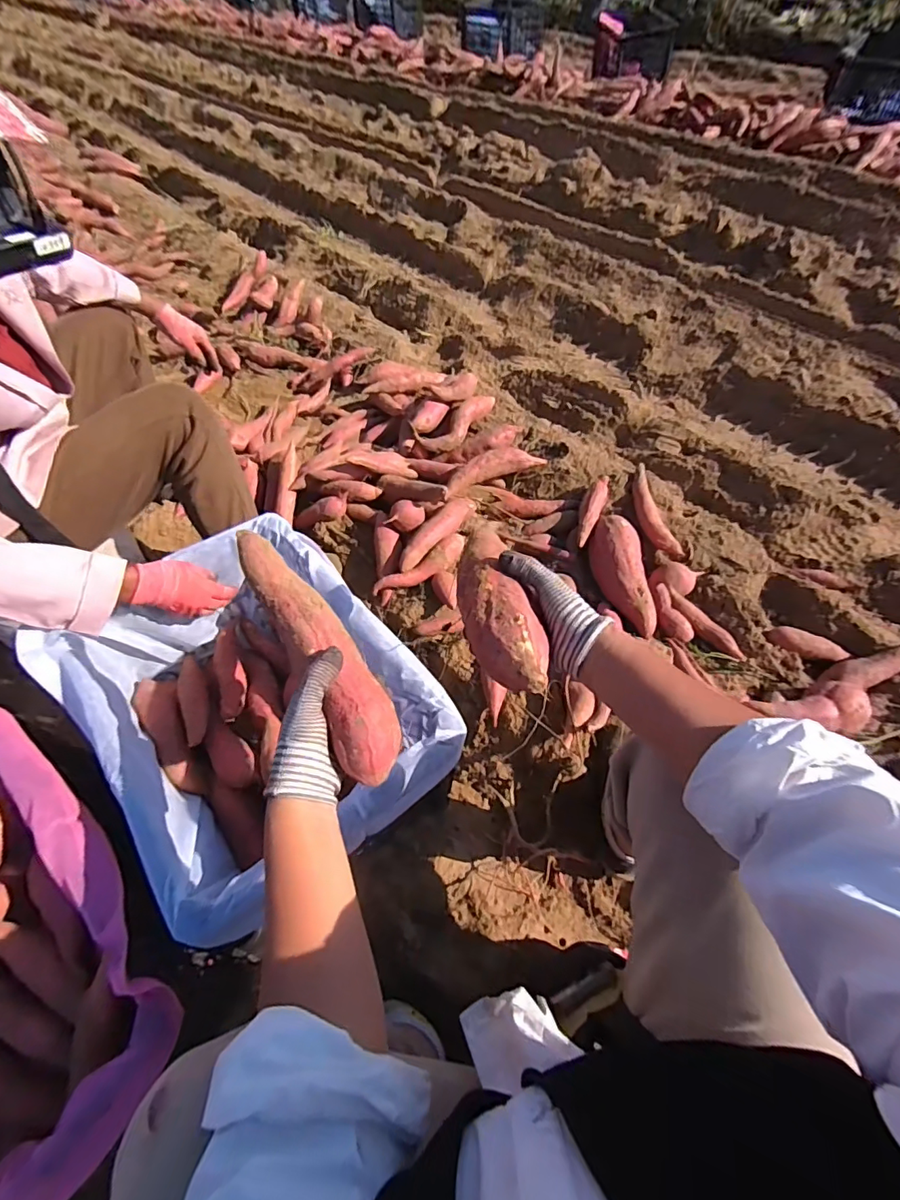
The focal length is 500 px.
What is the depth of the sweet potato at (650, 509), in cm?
109.7
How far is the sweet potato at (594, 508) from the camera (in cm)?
109.2
